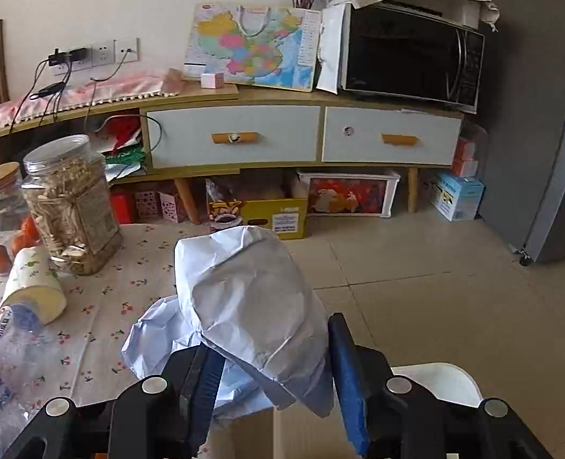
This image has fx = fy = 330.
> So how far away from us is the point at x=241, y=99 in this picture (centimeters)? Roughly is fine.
Close to 82 centimeters.
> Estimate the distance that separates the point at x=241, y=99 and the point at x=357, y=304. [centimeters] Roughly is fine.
Roughly 60 centimeters.
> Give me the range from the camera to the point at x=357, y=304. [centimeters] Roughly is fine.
It's roughly 76 centimeters from the lens.
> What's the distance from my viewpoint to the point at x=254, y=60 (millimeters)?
It's 933 millimeters away.
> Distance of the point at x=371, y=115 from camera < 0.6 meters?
No.
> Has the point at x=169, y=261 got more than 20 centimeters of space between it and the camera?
Yes.
